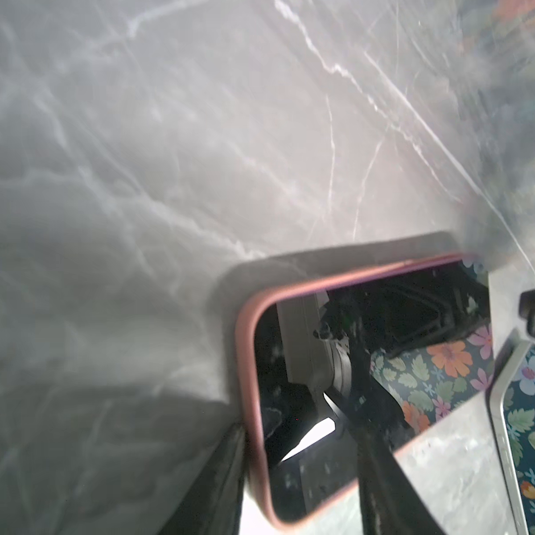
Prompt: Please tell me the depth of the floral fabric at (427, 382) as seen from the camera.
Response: about 5.4in

